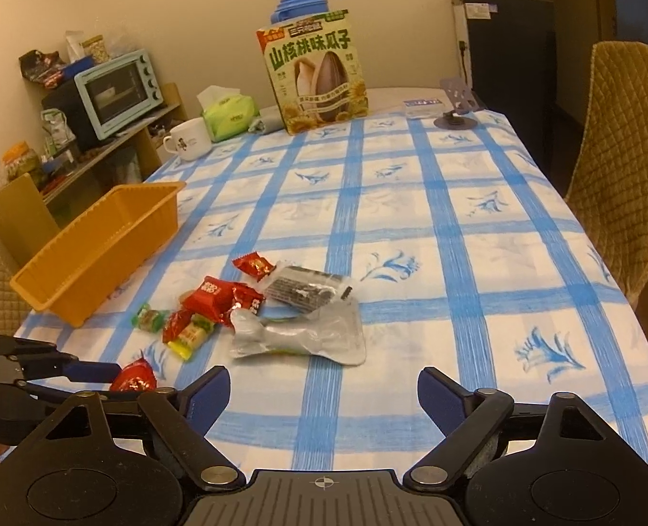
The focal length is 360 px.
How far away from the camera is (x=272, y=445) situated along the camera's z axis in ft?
0.735

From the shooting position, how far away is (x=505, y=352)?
243mm

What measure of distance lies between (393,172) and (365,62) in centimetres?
97.5

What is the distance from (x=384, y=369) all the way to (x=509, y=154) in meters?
0.422

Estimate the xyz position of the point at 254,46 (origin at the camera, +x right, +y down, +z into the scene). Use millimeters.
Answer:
(-281, -890, 1249)

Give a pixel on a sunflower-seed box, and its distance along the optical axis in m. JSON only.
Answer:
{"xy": [315, 80], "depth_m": 0.666}

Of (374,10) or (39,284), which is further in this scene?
(374,10)

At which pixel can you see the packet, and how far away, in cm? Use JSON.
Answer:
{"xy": [135, 377], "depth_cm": 25.4}

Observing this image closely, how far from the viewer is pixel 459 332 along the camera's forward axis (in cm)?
26.9

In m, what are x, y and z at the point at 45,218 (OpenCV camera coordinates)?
(-0.814, -0.145, 0.811)

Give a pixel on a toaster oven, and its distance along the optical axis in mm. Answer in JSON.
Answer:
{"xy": [117, 92], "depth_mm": 1174}

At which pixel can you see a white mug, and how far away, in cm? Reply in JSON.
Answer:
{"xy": [188, 139], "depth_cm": 72.7}

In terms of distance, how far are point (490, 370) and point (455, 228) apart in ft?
0.589

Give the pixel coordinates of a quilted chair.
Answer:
(635, 170)

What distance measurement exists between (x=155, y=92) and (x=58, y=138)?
19.24 inches

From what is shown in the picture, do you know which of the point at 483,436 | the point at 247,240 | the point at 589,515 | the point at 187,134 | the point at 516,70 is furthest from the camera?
the point at 516,70

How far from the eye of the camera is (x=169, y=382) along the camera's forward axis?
0.284 metres

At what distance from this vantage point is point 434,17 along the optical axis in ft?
3.457

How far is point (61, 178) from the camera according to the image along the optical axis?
87.7 centimetres

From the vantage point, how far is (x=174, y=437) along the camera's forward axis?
64 mm

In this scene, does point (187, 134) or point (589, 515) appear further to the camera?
point (187, 134)

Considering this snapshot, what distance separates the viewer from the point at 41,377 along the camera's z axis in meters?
0.208

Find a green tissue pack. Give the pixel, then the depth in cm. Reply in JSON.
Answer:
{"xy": [228, 115], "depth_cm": 81.0}
